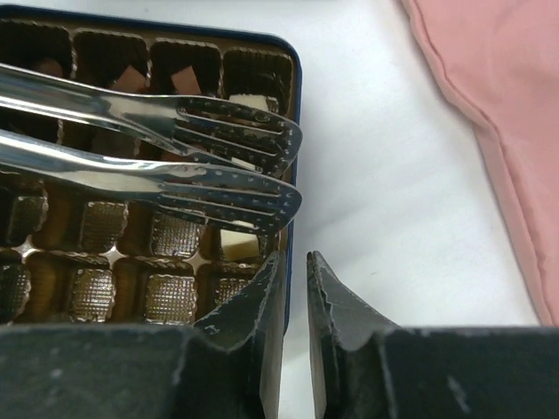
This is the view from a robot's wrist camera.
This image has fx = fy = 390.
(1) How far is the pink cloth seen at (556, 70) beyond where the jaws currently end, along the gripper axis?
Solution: That'd be 17.9 centimetres.
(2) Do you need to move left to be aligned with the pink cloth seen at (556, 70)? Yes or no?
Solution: no
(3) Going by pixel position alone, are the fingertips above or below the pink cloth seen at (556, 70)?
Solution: The fingertips appear below the pink cloth seen at (556, 70) in the image.
